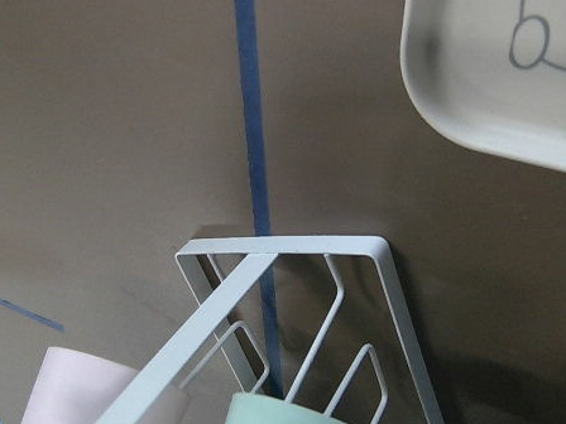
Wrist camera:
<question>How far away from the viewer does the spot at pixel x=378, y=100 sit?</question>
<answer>24.1 centimetres</answer>
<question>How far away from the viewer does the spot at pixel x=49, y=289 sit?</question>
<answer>47.2 centimetres</answer>
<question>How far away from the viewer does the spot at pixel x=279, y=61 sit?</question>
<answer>25.5 centimetres</answer>
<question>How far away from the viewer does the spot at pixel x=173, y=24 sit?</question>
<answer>27.3 centimetres</answer>
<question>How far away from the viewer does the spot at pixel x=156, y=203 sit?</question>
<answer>34.9 centimetres</answer>
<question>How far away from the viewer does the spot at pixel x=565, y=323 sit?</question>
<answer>25.4 centimetres</answer>
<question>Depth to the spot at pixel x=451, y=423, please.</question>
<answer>32.5 centimetres</answer>
